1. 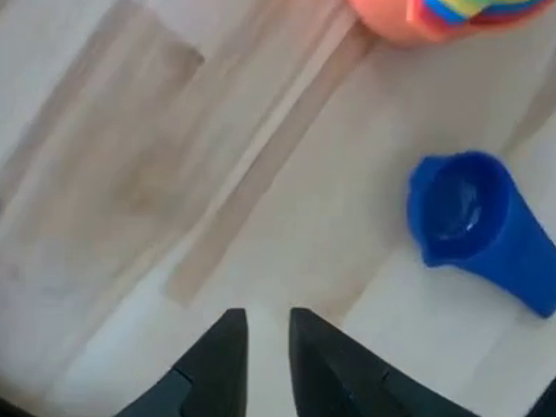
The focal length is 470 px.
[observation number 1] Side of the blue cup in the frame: right.
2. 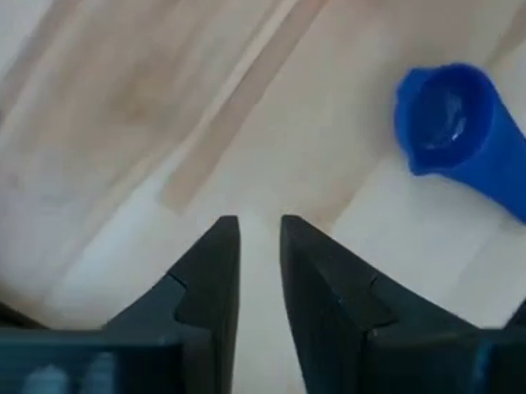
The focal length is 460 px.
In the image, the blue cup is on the right.
